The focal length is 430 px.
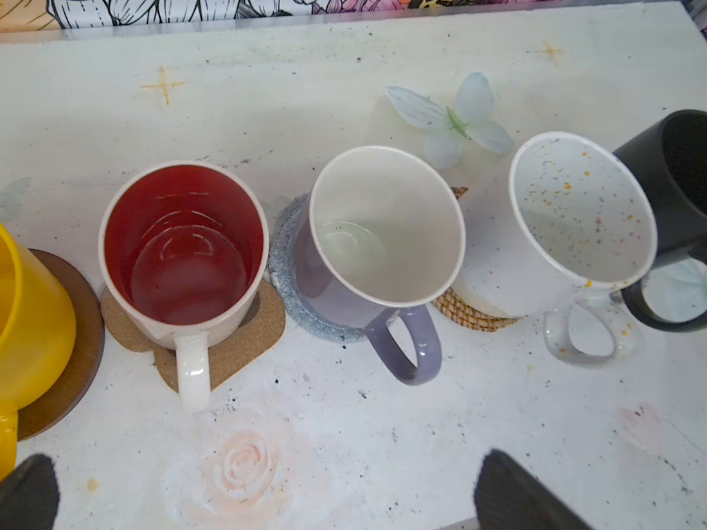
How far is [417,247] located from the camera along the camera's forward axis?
0.284 m

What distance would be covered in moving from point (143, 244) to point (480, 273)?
21.2 centimetres

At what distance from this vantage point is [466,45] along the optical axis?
1.425 ft

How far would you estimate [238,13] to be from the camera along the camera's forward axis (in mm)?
382

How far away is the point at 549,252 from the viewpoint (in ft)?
1.142

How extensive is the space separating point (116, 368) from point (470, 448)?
236 millimetres

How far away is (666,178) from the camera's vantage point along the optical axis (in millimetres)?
297

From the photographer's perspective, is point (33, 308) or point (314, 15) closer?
point (33, 308)

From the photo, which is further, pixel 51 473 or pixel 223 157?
pixel 223 157

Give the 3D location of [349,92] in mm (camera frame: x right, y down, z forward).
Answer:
(-7, -141, 375)

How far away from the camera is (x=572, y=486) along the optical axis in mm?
331

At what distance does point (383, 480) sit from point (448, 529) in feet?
0.154

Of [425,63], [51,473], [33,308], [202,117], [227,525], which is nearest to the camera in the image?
[51,473]

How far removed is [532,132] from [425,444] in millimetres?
275

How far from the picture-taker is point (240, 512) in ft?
0.840

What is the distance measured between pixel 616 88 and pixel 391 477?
41.1 cm

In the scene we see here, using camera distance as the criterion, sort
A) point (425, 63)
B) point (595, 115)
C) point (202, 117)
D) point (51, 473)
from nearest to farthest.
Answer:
point (51, 473), point (202, 117), point (425, 63), point (595, 115)

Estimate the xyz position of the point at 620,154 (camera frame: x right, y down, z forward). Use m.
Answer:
(0.175, -0.072, 0.331)

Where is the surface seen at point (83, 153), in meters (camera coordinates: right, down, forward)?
(-0.199, -0.077, 0.284)

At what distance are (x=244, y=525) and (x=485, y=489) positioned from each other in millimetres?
198

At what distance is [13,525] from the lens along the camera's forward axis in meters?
0.072

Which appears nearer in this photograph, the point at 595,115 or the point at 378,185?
the point at 378,185

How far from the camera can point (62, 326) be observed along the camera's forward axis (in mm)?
208
